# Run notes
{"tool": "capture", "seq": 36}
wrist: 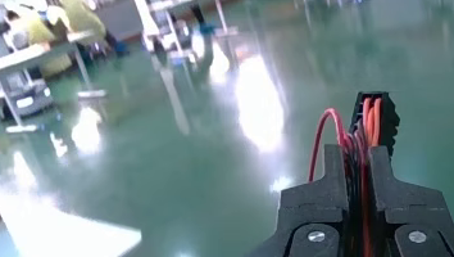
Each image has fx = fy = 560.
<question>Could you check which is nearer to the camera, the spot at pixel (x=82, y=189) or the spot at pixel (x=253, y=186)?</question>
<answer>spot at pixel (x=253, y=186)</answer>
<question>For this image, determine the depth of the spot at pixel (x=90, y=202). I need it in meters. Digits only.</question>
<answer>3.54</answer>
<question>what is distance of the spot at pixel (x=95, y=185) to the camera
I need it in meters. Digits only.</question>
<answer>3.75</answer>
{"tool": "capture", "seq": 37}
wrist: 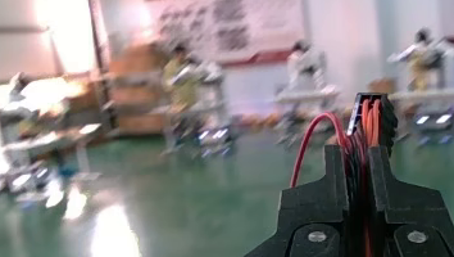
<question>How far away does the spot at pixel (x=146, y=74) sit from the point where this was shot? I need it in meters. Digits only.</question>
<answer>9.81</answer>
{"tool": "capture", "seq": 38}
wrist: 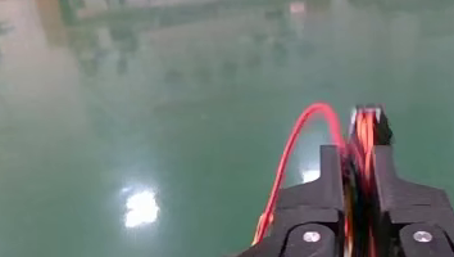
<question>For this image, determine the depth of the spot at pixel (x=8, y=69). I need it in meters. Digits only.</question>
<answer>4.26</answer>
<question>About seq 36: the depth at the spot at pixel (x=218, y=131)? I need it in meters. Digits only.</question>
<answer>4.09</answer>
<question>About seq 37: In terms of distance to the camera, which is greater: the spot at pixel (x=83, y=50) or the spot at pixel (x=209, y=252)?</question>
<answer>spot at pixel (x=83, y=50)</answer>
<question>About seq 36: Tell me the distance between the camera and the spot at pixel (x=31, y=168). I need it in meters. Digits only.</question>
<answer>4.43</answer>
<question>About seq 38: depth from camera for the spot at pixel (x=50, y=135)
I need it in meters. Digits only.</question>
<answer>3.19</answer>
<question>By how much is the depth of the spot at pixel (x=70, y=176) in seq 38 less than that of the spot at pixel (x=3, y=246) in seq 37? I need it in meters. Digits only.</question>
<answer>2.29</answer>
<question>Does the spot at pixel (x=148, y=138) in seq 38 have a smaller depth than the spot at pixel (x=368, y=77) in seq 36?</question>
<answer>Yes.</answer>
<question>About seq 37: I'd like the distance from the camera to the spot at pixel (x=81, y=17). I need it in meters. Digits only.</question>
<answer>10.98</answer>
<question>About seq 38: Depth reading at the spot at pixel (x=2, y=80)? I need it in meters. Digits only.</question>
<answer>4.05</answer>
